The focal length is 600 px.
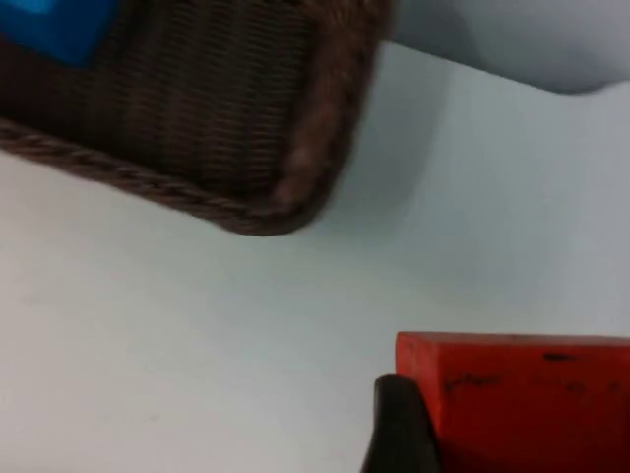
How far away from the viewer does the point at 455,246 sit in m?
0.352

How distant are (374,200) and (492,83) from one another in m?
0.109

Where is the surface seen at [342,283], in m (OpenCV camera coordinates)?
(0.016, 0.017, 0.344)

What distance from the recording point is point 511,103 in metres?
0.376

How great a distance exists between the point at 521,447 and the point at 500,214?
283mm

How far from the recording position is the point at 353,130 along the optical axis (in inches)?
11.68

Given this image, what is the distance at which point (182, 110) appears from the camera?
1.154ft

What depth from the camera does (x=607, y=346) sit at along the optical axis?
0.096 m

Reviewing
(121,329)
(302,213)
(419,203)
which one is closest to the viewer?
(302,213)

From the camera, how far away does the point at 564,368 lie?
0.308 ft

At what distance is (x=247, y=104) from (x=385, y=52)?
97 millimetres

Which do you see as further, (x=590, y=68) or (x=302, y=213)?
(x=590, y=68)

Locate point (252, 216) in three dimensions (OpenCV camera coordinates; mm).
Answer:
(-29, -18, 284)

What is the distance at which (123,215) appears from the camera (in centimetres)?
34.9

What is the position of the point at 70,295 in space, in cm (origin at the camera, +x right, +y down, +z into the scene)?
(-13.6, 2.3, 33.7)

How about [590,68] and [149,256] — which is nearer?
[149,256]

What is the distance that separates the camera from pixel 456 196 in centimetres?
36.0

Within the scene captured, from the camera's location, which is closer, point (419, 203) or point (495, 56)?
point (419, 203)

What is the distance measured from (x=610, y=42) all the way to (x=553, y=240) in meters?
0.127

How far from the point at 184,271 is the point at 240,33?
148 millimetres

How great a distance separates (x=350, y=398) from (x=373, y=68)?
0.175m

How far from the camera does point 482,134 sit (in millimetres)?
370

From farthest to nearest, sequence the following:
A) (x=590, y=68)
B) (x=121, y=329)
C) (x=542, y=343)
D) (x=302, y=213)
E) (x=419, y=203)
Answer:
(x=590, y=68), (x=419, y=203), (x=121, y=329), (x=302, y=213), (x=542, y=343)
